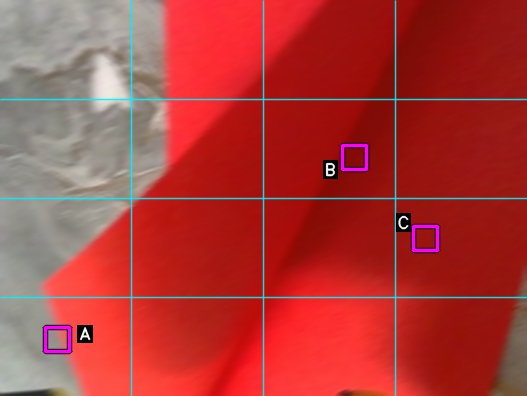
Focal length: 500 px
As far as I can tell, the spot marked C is four inches from the camera.
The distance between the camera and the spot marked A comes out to nine inches.
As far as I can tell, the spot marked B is four inches from the camera.
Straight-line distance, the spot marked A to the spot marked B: seven inches.
